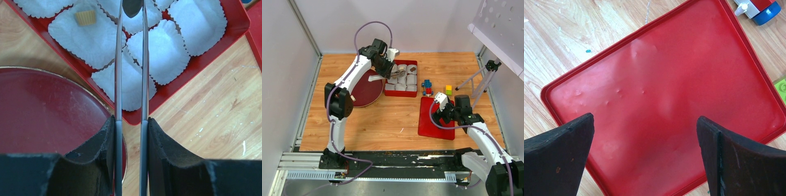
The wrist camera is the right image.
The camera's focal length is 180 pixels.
With respect to the gripper, is the flat red tray at [664, 81] located on the left or on the right?
Right.
Is the flat red tray at [664, 81] still farther away than 20cm along the line the tool tip is pointing?
Nope.
